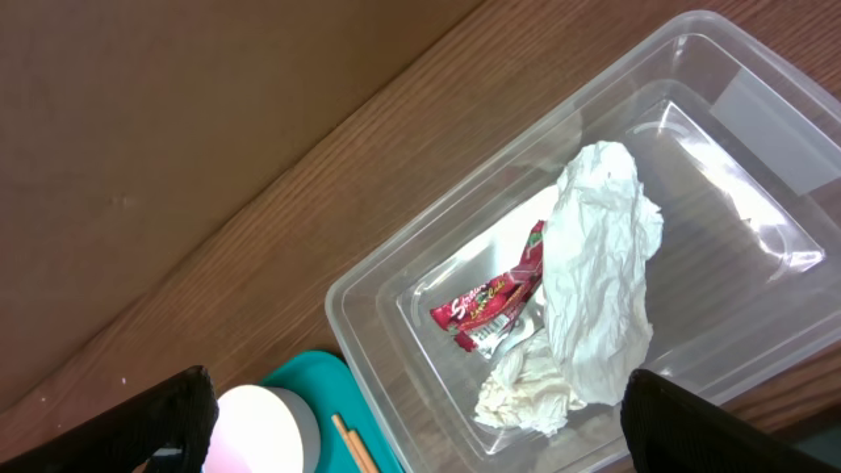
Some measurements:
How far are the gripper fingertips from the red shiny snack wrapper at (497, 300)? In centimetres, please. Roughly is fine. 24
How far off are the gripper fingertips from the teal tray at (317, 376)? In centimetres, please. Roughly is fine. 36
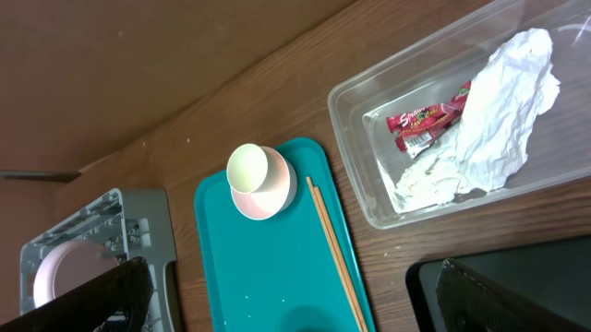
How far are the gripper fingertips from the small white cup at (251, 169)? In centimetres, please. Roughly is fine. 37
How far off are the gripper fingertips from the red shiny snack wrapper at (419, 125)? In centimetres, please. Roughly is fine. 34
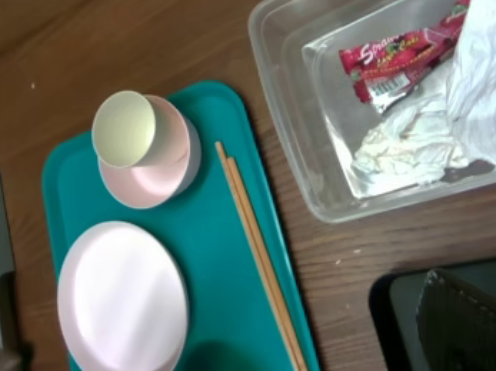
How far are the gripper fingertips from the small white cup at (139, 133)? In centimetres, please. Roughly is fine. 36
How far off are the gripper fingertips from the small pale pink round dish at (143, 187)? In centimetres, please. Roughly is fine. 40
